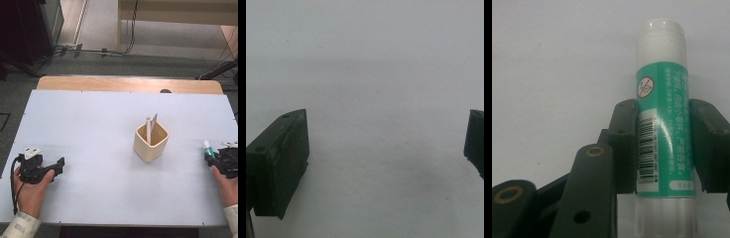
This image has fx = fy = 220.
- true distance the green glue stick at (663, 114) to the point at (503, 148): 10.3 cm
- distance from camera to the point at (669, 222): 8.0 cm
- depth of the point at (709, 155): 7.3 cm
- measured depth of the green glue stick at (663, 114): 9.1 cm
